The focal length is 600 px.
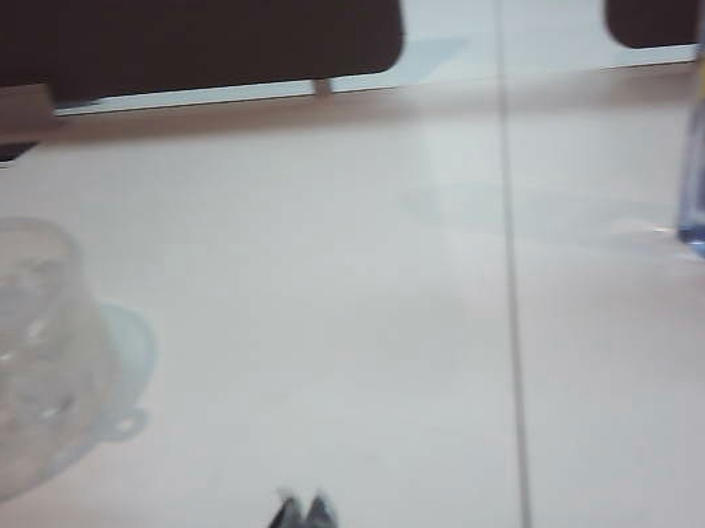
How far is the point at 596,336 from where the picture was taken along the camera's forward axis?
0.307 meters

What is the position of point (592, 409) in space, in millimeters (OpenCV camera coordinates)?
(108, 65, 269)

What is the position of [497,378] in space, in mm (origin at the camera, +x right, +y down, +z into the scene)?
(71, 56, 292)

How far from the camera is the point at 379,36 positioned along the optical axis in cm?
63.8

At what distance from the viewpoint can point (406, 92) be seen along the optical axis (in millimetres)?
668

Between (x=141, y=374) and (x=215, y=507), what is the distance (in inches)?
4.24

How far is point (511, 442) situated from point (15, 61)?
737 millimetres

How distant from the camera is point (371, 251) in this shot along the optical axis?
16.00 inches

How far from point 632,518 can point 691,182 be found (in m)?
0.206

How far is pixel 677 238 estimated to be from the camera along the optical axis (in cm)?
36.8

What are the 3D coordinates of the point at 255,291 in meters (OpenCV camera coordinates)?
(-0.062, 0.017, 0.387)

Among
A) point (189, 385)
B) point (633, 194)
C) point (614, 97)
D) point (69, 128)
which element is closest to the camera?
point (189, 385)

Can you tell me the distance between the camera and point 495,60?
71.2 centimetres

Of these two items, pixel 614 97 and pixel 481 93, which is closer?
pixel 614 97

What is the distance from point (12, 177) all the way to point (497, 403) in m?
0.557

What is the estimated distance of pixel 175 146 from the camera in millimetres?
628

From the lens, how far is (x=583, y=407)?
0.270 meters

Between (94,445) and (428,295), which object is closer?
(94,445)

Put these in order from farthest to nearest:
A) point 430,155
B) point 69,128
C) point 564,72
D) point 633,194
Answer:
point 69,128 → point 564,72 → point 430,155 → point 633,194

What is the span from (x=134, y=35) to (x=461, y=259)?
503 mm

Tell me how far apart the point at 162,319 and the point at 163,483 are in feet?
0.421

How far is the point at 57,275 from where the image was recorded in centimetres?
31.3
